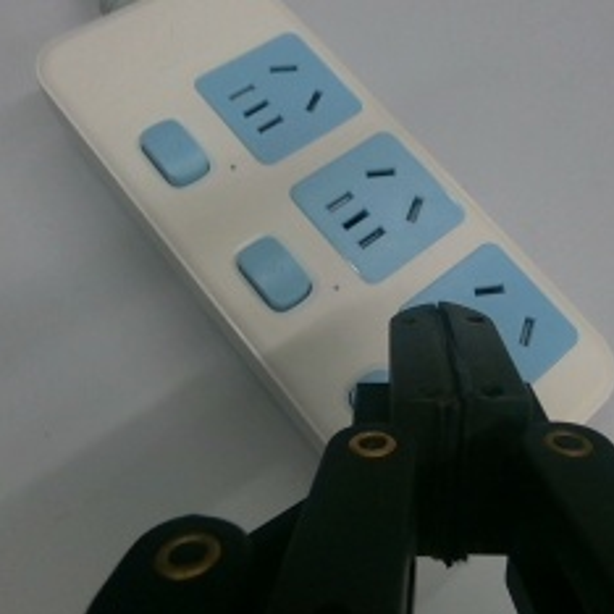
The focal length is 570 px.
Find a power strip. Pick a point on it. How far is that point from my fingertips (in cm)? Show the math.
Where the fingertips would meet: pixel (431, 353), depth ≈ 11.4 cm
Power strip: pixel (324, 229), depth ≈ 14.2 cm
Forward = object depth − fingertip depth = 14.2 − 11.4 = 2.8 cm
Right of the fingertips ≈ -2.4 cm
Down from the fingertips ≈ -2.9 cm
Distance = √(forward² + right² + down²) = √(2.8² + (-2.4)² + (-2.9)²) = 4.7 cm
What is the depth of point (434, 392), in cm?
7.7
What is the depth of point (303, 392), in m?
0.129
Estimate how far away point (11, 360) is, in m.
0.150
